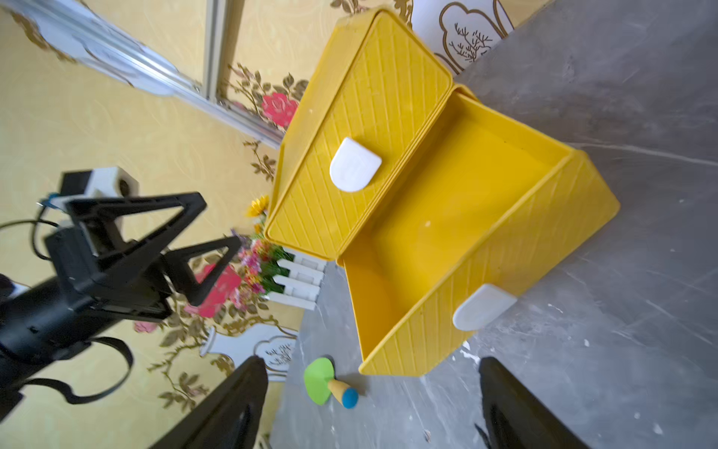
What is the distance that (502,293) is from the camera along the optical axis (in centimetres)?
15.5

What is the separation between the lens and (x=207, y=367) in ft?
2.021

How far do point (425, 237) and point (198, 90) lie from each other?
73.0 cm

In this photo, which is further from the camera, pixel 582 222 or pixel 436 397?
pixel 436 397

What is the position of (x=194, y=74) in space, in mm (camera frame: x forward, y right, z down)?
(645, -441, -361)

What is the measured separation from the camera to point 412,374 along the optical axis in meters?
0.196

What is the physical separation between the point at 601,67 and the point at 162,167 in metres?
0.849

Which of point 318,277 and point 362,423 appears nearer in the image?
point 362,423

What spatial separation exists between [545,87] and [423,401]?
371mm

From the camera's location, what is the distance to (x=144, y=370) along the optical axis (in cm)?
55.8

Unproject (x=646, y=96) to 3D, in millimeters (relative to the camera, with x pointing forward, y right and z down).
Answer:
(216, 240, -104)

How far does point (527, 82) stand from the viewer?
32.3 centimetres

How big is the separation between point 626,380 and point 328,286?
1.622ft

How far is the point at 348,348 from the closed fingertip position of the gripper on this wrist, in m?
0.374

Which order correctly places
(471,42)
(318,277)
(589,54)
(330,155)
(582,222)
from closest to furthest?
(582,222) < (330,155) < (589,54) < (471,42) < (318,277)

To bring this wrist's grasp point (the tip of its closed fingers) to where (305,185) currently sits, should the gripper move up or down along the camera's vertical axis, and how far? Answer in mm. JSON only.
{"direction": "up", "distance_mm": 81}

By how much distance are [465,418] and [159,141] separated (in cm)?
82.8

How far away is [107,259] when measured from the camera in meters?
0.174

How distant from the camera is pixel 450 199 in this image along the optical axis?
249 millimetres

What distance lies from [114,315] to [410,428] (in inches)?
12.13

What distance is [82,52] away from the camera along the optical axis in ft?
1.816

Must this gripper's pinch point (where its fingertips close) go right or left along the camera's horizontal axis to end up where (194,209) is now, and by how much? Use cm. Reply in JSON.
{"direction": "left", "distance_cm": 14.4}

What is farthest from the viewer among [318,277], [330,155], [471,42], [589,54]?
[318,277]

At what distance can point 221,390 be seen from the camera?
7.4cm

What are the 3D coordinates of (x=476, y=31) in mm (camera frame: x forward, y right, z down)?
(426, 185, -306)

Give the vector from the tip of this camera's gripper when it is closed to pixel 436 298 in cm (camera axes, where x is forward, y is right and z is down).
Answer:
(5.6, 4.1, -1.0)

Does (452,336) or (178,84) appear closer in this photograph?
(452,336)
